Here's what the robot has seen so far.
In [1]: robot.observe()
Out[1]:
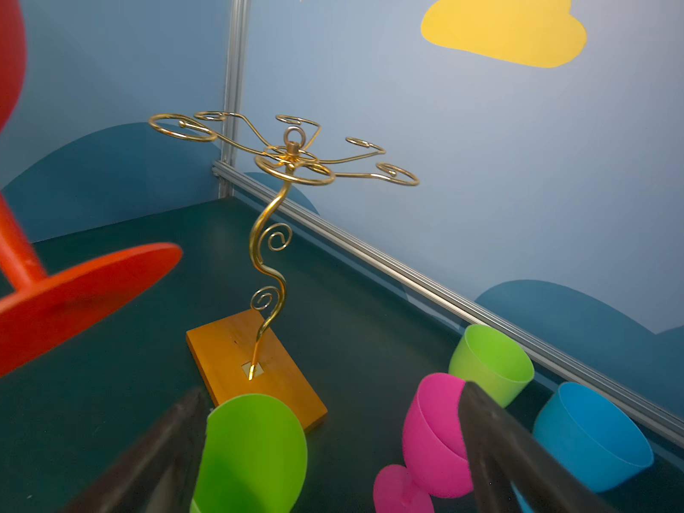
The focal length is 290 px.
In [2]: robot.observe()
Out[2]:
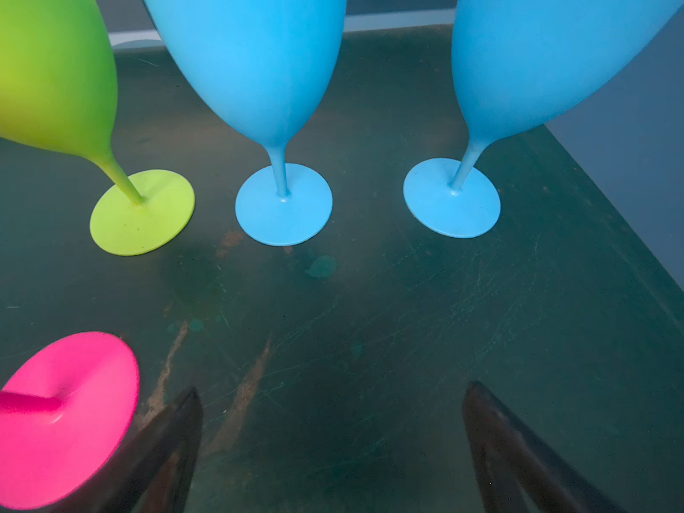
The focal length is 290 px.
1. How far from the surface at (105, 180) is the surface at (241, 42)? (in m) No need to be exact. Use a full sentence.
From the surface at (241, 42) to the surface at (105, 180) it is 0.21 meters.
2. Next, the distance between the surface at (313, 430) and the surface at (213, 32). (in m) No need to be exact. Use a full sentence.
A straight line from the surface at (313, 430) to the surface at (213, 32) would be 0.17 meters long.
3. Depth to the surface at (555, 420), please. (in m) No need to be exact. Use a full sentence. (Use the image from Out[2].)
The range from the camera to the surface at (555, 420) is 0.17 meters.
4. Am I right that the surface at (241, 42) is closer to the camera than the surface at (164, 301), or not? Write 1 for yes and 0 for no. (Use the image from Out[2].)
1
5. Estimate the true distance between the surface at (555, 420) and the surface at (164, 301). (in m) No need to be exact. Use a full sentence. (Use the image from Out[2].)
distance from the surface at (555, 420) to the surface at (164, 301) is roughly 0.23 meters
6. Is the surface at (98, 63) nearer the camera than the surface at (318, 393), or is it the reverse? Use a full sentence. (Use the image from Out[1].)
Checking the surface at (98, 63) against the surface at (318, 393), the one with less depth is the surface at (318, 393).
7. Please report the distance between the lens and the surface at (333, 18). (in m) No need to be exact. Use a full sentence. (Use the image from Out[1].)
Seen from the camera, the surface at (333, 18) lies at a depth of 0.59 meters.
